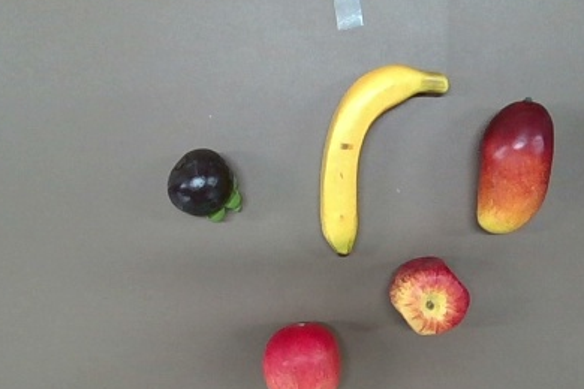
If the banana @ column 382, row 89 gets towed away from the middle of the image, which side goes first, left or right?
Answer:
right
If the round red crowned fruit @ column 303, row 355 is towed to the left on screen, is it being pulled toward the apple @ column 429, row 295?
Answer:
no
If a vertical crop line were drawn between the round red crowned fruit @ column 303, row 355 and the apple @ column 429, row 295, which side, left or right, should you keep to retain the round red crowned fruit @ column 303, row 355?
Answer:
left
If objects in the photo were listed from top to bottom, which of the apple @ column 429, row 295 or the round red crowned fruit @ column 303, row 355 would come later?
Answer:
the round red crowned fruit
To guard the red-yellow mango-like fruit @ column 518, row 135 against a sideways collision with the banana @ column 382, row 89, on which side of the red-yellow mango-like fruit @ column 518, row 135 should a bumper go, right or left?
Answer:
left
